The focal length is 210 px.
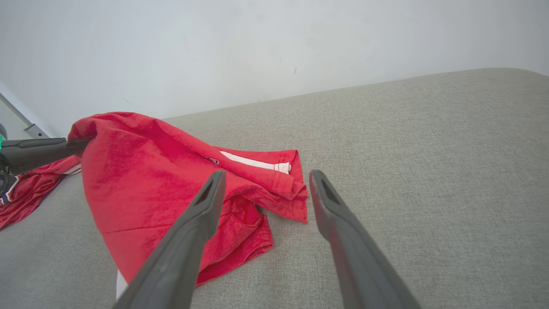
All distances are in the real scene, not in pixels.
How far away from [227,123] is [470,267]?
35.2 cm

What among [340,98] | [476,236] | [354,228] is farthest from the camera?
[340,98]

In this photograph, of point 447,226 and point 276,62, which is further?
point 276,62

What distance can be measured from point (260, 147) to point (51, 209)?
35.6 centimetres

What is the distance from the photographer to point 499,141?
21.6 centimetres

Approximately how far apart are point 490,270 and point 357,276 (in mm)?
161

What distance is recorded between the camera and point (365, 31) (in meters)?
0.458

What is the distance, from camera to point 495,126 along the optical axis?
23.4cm

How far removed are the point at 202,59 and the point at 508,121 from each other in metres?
0.611

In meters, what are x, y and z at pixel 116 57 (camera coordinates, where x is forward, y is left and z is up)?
(0.596, 0.458, 0.278)

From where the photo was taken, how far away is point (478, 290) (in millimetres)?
136

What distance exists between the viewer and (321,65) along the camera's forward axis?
1.718 feet

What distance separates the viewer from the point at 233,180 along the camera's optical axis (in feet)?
0.639

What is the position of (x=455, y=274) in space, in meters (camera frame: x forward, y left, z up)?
(0.146, -0.132, -0.088)

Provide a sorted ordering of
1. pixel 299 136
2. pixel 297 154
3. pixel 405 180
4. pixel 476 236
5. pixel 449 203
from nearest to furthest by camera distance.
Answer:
1. pixel 476 236
2. pixel 449 203
3. pixel 405 180
4. pixel 297 154
5. pixel 299 136

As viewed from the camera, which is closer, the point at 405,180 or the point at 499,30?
the point at 405,180

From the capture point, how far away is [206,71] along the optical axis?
578mm

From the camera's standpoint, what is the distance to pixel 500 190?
0.584ft

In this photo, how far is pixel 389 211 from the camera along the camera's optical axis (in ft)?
0.617

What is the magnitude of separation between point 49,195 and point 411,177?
56.4cm

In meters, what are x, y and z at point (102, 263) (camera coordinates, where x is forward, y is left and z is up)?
(0.224, 0.190, -0.122)

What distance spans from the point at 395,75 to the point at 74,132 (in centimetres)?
61.1

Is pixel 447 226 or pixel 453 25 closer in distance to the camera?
pixel 447 226
